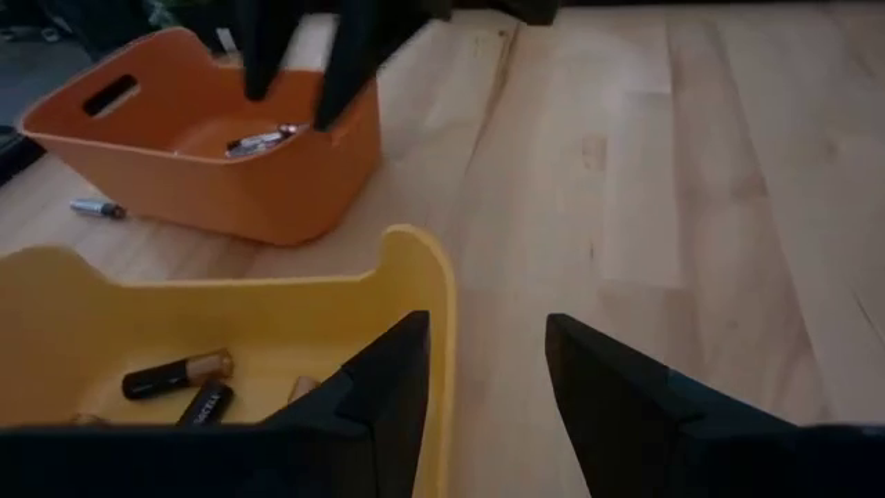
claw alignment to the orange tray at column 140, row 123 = 24.4 centimetres left, 3.3 centimetres up
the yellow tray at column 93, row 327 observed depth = 22.6 centimetres
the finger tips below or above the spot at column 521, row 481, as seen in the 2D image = above
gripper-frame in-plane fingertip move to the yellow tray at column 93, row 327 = 19.0 centimetres left, 5.7 centimetres down
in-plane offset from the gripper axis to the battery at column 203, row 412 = 12.2 centimetres left, 8.4 centimetres down
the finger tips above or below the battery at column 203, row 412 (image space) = above
